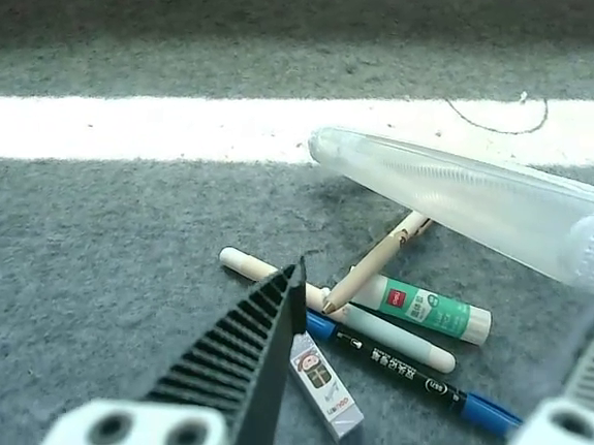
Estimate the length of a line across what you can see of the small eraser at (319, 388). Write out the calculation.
Physical size ≈ 1.7 cm
Edges: (307, 397), (338, 377)
Size in pixels = √((338 - 307)² + (397 - 377)²) = 37 px
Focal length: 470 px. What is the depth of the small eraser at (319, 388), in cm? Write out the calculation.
Distance = focal length · physical size / size in pixels = 470 · 1.7 / 37 = 21.6 cm
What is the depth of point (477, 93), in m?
0.401
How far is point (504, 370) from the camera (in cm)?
25.5
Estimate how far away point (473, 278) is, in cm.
28.8
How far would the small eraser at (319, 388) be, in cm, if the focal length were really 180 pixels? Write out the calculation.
Distance = focal length · physical size / size in pixels = 180 · 1.7 / 37 = 8.3 cm
